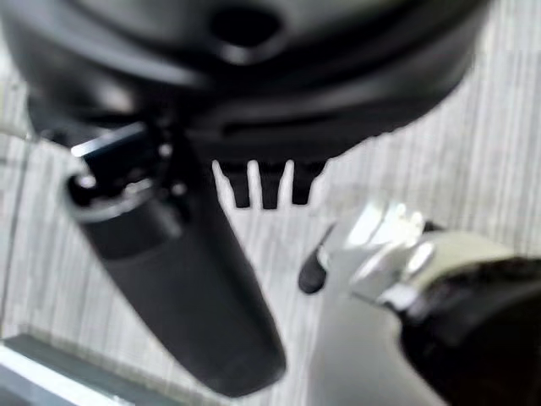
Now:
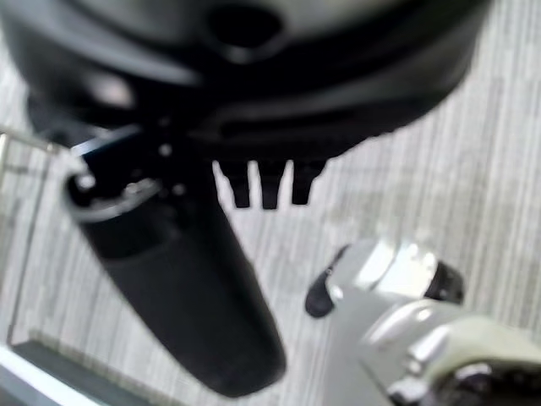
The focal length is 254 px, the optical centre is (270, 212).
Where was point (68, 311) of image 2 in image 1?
[58, 303]
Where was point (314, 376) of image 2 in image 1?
[308, 352]
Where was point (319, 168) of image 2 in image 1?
on the gripper
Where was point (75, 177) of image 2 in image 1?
on the gripper
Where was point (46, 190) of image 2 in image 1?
[27, 181]
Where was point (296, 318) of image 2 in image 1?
[289, 297]
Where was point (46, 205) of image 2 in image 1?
[28, 196]
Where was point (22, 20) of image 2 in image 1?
on the gripper
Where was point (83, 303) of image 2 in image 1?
[73, 293]
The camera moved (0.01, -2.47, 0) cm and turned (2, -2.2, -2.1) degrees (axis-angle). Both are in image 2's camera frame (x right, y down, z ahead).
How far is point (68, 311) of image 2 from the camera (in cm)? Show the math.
Match in image 1: (58, 303)
Lens distortion: small
With the camera's turn undone = (58, 303) rotated by (-2, 2.2, 2.1) degrees = (68, 303)
Parallax in y = 303 - 311 = -8 px, too small to triangulate
Depth by eye: about 71.5 cm
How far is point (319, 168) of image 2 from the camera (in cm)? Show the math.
Match in image 1: it moves with the camera, so can't triangulate
Depth by eye: about 12.9 cm
